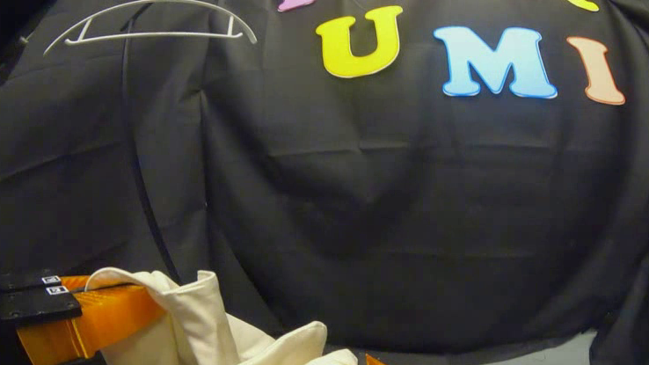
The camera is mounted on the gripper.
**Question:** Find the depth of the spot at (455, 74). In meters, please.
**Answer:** 0.673

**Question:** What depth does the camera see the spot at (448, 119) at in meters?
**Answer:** 0.694

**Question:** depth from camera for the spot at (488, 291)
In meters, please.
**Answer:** 0.690

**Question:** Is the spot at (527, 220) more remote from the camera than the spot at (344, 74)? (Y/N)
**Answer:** N

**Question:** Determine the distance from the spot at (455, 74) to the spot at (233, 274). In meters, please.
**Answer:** 1.059

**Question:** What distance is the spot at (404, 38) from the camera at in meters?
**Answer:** 0.710

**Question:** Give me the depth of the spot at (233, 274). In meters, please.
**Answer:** 0.974

